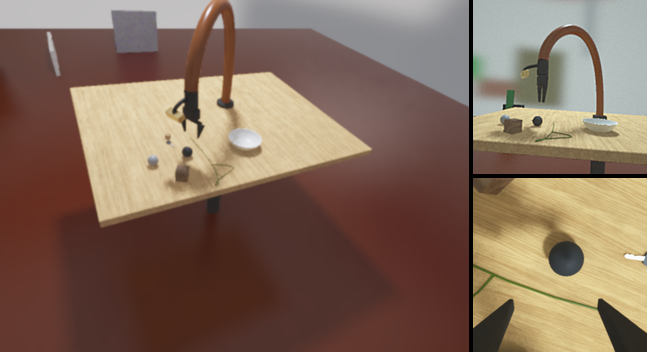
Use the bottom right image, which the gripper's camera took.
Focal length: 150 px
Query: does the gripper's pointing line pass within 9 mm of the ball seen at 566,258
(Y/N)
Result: N
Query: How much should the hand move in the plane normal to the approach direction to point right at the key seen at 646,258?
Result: right by 119 mm, up by 5 mm
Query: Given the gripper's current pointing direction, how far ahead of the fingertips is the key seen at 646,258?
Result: roughly 93 mm
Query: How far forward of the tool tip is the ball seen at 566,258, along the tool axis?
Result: roughly 59 mm
